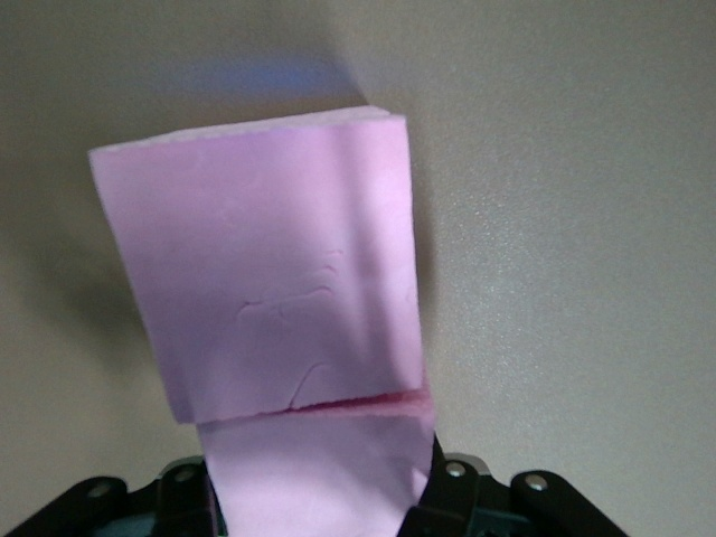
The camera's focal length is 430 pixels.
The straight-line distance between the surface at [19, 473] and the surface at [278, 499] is 0.148 meters.
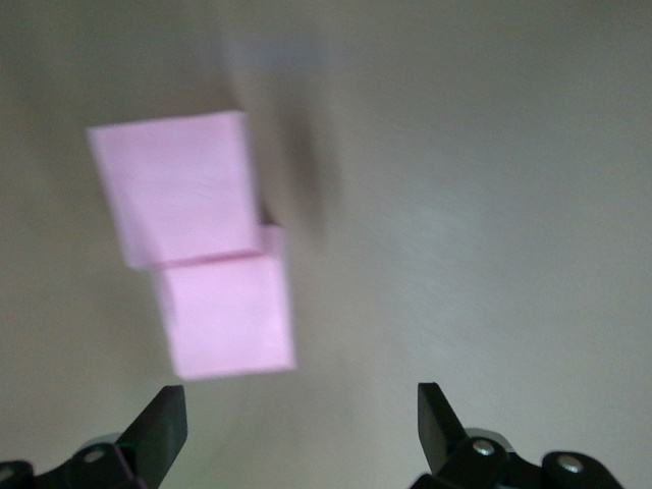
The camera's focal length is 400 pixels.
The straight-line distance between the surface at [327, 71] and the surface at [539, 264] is 0.178 meters.
